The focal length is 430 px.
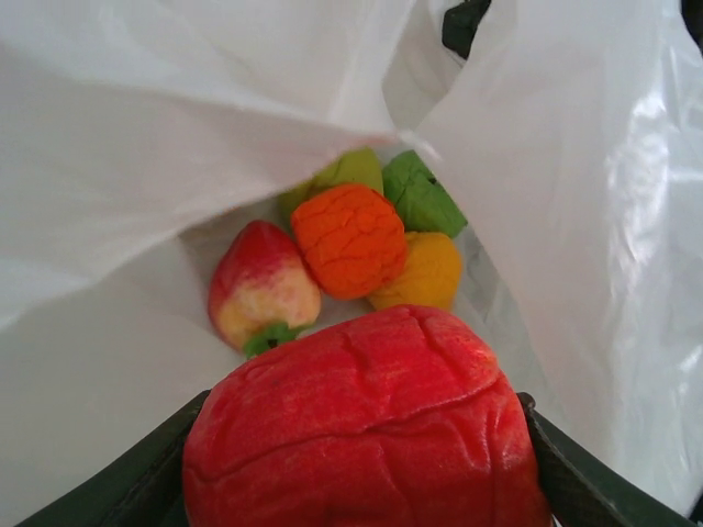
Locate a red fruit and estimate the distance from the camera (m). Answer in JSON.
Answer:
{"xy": [363, 423], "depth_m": 0.065}

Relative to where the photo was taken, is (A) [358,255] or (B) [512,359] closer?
(A) [358,255]

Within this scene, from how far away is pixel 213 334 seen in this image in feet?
0.79

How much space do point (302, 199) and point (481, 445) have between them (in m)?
0.21

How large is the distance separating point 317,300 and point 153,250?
0.10 m

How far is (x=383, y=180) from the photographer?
0.30m

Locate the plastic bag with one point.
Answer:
(132, 176)

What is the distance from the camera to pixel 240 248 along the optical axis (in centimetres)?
22.9

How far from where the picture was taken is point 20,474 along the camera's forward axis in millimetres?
177

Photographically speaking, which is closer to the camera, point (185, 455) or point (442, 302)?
point (185, 455)

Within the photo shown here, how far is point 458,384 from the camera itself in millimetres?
71

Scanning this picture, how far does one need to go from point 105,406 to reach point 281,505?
0.590 ft

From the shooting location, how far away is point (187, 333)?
23.3cm

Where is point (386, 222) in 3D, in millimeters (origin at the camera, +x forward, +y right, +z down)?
(246, 20, -25)

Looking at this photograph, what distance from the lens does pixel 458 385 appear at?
0.07 m

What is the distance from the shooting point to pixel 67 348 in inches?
7.98

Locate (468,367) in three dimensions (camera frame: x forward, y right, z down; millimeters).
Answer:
(73, 20, 17)

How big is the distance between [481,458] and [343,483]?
0.02m

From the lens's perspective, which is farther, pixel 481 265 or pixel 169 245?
pixel 481 265
